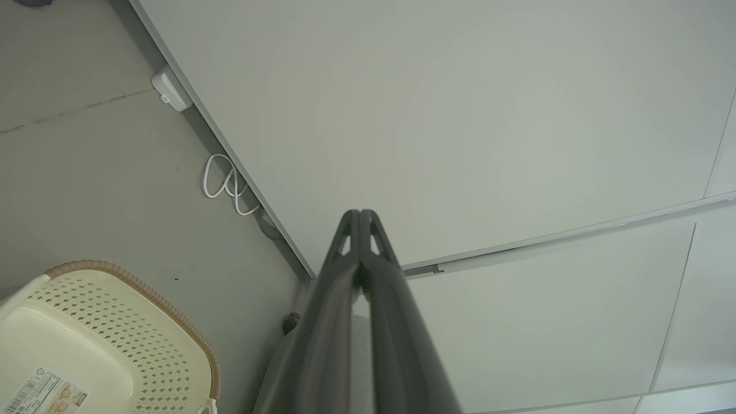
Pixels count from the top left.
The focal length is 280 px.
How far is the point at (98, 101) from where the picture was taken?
Close to 19.6 in.
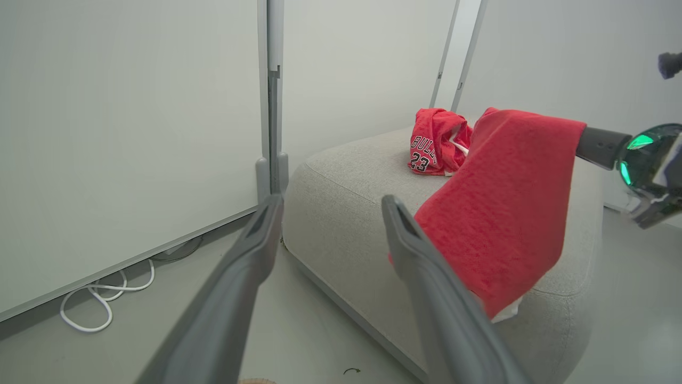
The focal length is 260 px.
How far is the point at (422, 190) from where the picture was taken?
Close to 17.2 in.
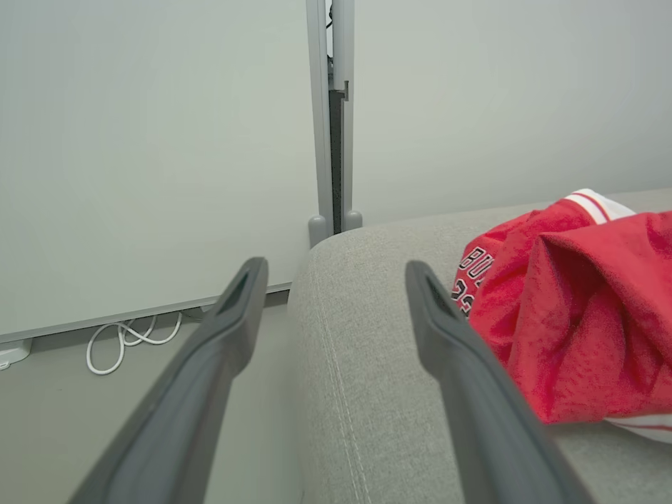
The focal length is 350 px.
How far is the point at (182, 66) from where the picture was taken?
Close to 20.8 in.
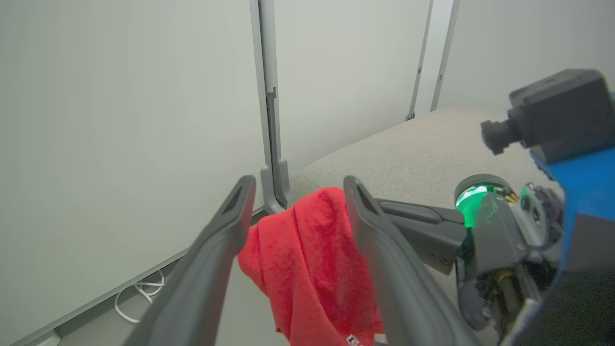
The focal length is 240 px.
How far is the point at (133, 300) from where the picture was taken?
Close to 24.7 in.
